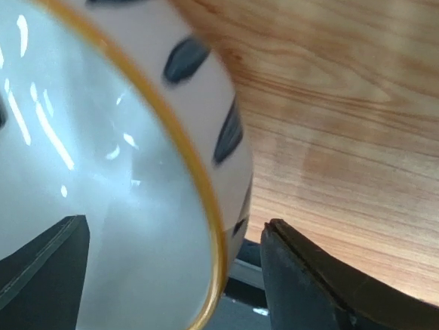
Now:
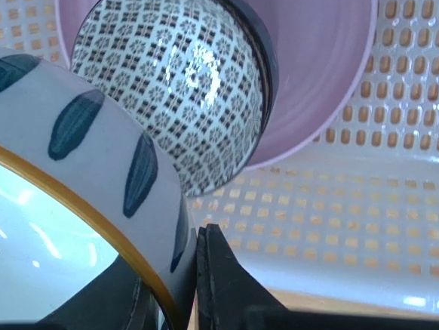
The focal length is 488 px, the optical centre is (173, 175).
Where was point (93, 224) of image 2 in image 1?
moved
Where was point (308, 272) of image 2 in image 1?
out of view
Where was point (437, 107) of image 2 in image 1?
out of view
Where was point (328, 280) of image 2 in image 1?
out of view
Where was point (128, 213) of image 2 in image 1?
moved
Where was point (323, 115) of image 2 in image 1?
out of view
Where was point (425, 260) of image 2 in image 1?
out of view
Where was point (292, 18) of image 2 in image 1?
out of view
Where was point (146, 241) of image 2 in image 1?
moved
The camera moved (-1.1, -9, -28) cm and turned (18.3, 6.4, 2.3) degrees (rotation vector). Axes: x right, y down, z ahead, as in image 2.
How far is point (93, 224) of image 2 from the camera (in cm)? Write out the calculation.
In image 1: it moved, so can't triangulate
Estimated depth ≈ 9.3 cm
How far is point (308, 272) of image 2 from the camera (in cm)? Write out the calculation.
In image 1: out of view, so can't triangulate
Estimated depth ≈ 25.3 cm
